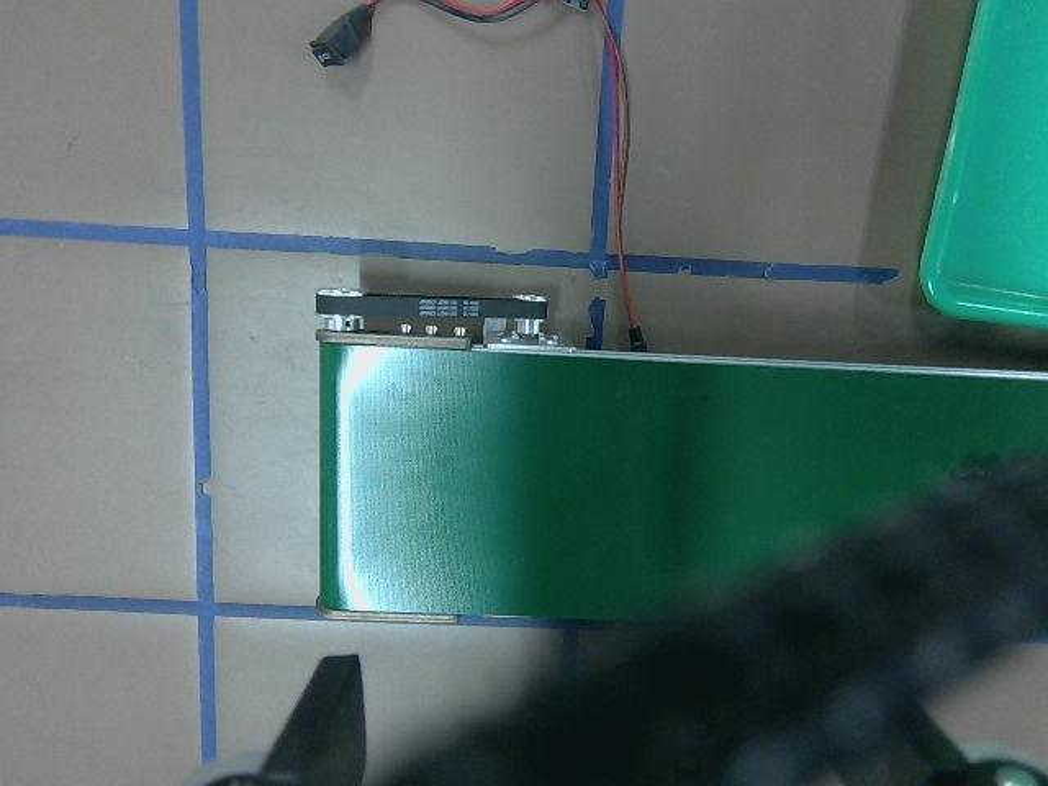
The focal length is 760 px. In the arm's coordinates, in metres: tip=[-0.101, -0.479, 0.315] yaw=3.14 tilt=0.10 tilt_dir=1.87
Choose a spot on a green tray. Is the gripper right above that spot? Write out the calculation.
Green tray: pixel (984, 266)
Spot straight below the gripper: (538, 411)
Gap right in the picture ≈ 0.281 m
Gap up in the picture ≈ 0.070 m
Picture right, in the arm's axes = (cos(yaw), sin(yaw)) = (cos(3.14), sin(3.14)) = (-1.000, 0.002)
Picture up, in the arm's axes = (-sin(yaw), cos(yaw)) = (-0.002, -1.000)
Move = gap right × picture right + gap up × picture up = 0.281 × (-1.000, 0.002) + 0.070 × (-0.002, -1.000) = (-0.281, -0.069) m
Goal = tip + move = (-0.101, -0.479) + (-0.281, -0.069) = (-0.382, -0.548) m
Distance to move = √((-0.281)² + (-0.069)²) = 0.289 m
Lined up (within 0.02 m)? 0.289 ≥ 0.02, so no
